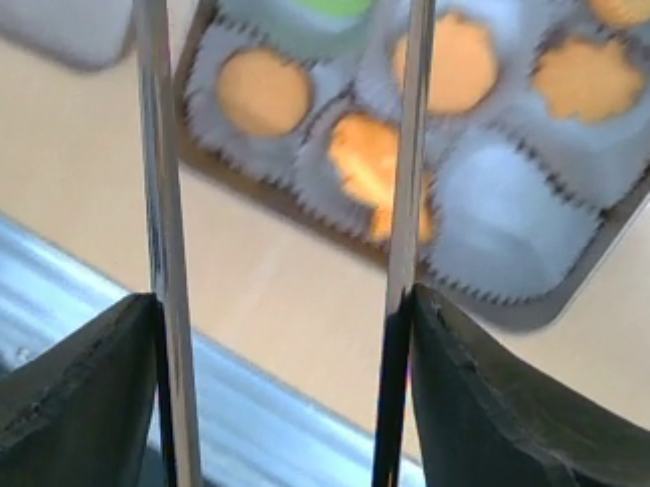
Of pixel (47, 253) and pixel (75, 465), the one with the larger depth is pixel (47, 253).
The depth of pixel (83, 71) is 38.5 cm.
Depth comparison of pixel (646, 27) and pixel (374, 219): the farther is pixel (374, 219).
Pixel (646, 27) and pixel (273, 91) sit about 15.3 cm from each other.
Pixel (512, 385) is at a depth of 9.6 cm.
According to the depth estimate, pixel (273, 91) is 34.5 cm from the camera.
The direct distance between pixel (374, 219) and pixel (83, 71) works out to 16.3 cm.
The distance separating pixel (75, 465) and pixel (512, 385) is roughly 5.2 cm.
